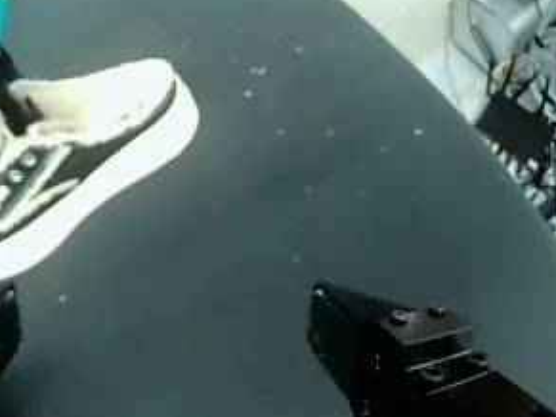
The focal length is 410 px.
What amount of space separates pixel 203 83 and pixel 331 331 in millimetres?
280

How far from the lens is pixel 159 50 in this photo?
0.367 m

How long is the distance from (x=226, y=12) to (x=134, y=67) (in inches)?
5.01

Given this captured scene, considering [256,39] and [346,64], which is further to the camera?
[256,39]

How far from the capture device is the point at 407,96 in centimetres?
28.1

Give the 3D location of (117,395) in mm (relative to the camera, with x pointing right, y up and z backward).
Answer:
(-100, -132, -241)

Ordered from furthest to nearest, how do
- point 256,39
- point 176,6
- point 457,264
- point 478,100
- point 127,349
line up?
1. point 478,100
2. point 176,6
3. point 256,39
4. point 127,349
5. point 457,264

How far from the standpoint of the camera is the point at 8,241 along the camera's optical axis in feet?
0.909

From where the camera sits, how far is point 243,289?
25.5cm

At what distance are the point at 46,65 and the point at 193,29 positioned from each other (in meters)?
0.208

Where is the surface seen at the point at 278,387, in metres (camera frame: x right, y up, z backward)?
(0.006, -0.106, -0.226)

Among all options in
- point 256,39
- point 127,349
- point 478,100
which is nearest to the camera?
point 127,349

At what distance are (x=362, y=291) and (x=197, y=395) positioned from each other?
117 millimetres

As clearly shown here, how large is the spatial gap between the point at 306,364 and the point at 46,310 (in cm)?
20.5

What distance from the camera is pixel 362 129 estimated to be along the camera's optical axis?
0.280 m

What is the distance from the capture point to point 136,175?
1.005ft

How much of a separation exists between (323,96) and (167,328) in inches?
7.87

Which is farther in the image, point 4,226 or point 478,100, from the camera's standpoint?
point 478,100

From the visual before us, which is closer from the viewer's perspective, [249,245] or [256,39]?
[249,245]

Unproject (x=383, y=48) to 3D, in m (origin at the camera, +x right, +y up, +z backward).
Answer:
(0.091, 0.122, -0.302)

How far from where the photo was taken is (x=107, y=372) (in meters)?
0.249

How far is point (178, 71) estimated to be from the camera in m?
0.348

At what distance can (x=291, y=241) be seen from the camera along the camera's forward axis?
0.261m
